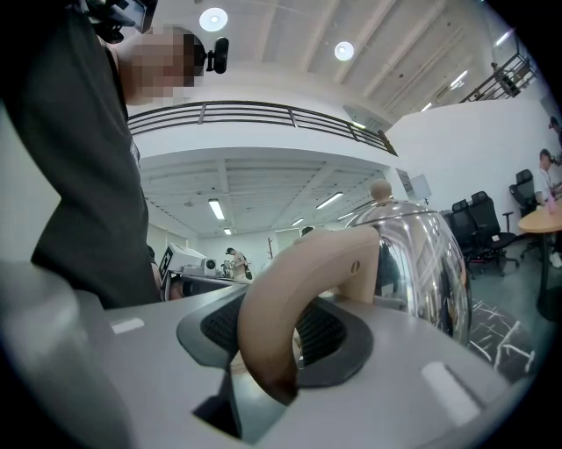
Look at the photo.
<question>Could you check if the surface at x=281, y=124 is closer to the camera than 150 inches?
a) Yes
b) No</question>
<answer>a</answer>
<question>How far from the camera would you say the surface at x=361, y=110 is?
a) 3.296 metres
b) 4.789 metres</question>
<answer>a</answer>
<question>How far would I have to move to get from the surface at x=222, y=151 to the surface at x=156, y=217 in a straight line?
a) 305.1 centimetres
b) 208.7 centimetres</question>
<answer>a</answer>
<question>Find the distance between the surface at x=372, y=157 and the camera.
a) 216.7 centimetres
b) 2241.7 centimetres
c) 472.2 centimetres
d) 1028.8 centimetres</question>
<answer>a</answer>
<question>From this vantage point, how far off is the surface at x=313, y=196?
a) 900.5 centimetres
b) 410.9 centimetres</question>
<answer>b</answer>
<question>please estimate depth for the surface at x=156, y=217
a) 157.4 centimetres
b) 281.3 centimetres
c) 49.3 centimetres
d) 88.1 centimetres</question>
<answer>b</answer>
